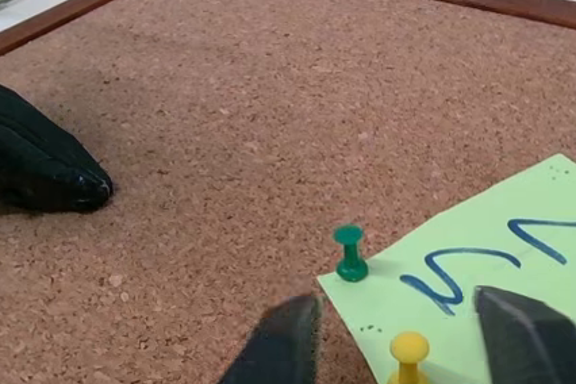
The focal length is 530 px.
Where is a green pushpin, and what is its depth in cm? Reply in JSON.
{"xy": [352, 269], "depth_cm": 13.0}
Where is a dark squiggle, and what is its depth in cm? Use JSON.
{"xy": [415, 283], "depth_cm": 11.9}
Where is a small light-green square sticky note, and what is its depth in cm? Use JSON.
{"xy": [553, 235], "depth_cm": 12.1}
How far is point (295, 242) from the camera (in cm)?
14.4
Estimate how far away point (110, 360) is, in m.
0.124
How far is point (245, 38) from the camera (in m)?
0.227
